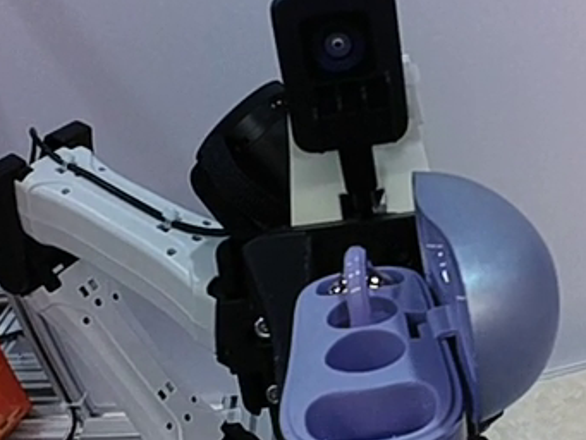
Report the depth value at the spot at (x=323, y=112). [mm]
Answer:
169 mm.
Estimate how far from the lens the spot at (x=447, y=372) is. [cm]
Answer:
8.1 cm.
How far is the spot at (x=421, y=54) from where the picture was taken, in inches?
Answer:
21.5 in.
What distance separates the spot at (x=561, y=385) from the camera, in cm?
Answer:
63.6 cm.
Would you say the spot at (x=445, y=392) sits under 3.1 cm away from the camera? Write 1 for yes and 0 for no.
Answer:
0
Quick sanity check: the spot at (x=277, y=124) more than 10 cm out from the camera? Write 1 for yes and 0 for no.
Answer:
1
